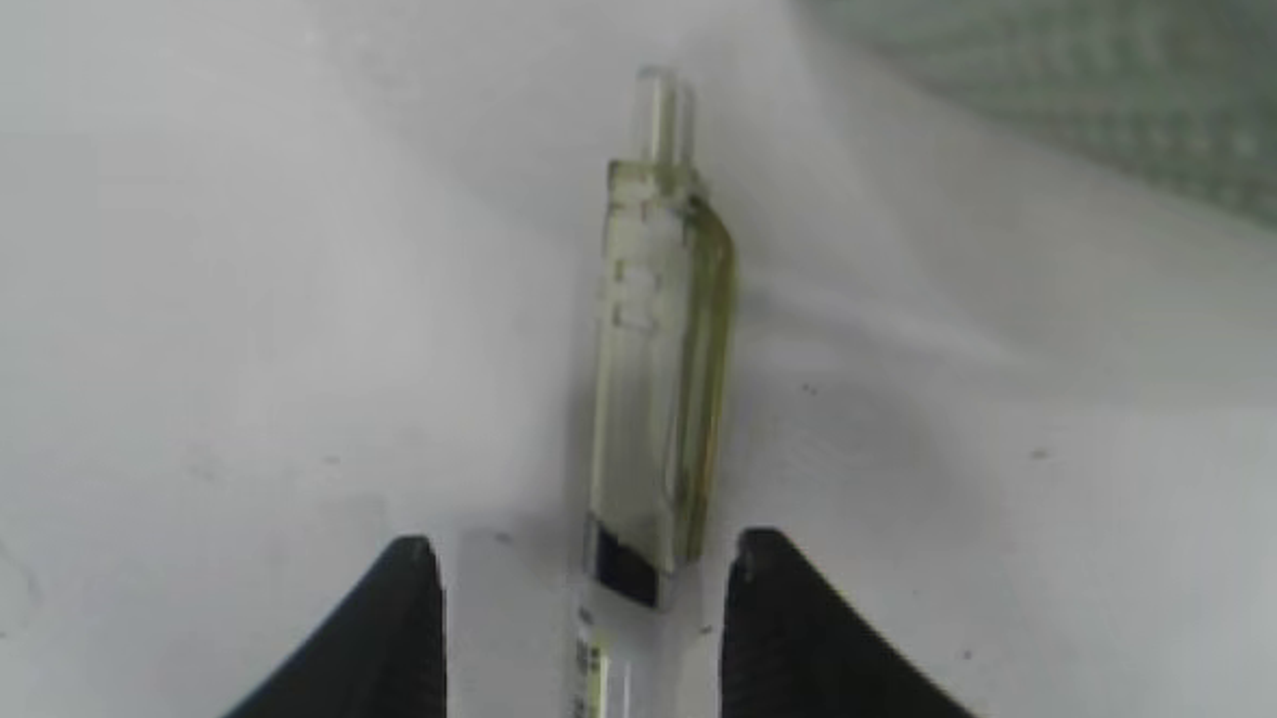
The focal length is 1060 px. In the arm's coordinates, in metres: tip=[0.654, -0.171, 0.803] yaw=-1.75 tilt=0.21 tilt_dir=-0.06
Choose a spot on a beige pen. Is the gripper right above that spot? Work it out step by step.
Beige pen: pixel (649, 513)
Spot straight below the gripper: (576, 539)
Offset right in the picture ≈ 0.008 m
Offset up in the picture ≈ 0.004 m
Picture right, in the arm's axes = (cos(yaw), sin(yaw)) = (cos(-1.75), sin(-1.75)) = (-0.178, -0.984)
Picture up, in the arm's axes = (-sin(yaw), cos(yaw)) = (0.984, -0.178)
Move = offset right × picture right + offset up × picture up = 0.008 × (-0.178, -0.984) + 0.004 × (0.984, -0.178) = (0.003, -0.009) m
Goal = tip + move = (0.654, -0.171) + (0.003, -0.009) = (0.657, -0.180) m
Distance to move = √(0.003² + (-0.009)²) = 0.009 m
Lined up (within 0.02 m)? 0.009 < 0.02, so yes
